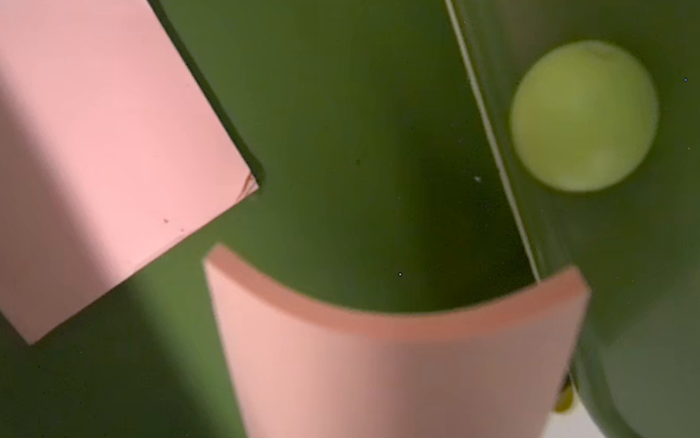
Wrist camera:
For this image, determine the depth of the spot at (579, 152). Use m. Roughly 0.089m
Give an estimate of the distance between the spot at (44, 6) and the spot at (579, 152). Use m. Roughly 0.138m
I want the one farther from the camera, the spot at (459, 346) or the spot at (44, 6). The spot at (44, 6)
how far away is the spot at (273, 117) from the camera in this shot
Use m. Roughly 0.176m
